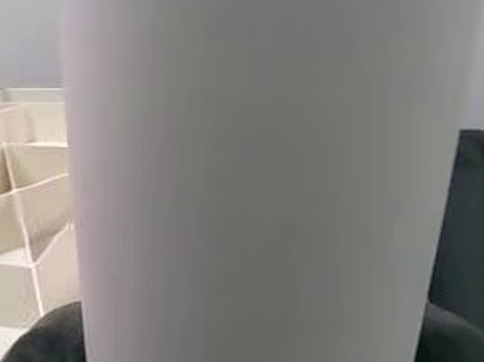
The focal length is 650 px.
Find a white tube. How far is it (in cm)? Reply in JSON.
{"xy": [271, 37], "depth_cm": 5.0}
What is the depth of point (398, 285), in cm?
5.8
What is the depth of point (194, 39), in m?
0.05
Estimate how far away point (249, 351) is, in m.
0.06
